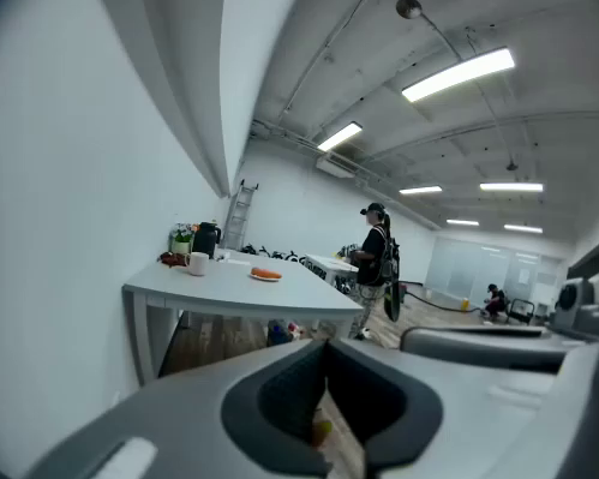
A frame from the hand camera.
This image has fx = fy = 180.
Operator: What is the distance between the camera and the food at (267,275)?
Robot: Close to 800 mm.
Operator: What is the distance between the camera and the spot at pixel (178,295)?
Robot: Close to 452 mm.
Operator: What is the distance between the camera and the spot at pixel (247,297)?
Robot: Close to 573 mm.
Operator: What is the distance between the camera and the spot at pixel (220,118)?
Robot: Close to 641 mm.
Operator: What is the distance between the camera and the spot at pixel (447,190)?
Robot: Close to 3806 mm.
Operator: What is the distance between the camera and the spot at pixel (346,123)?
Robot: Close to 2539 mm.
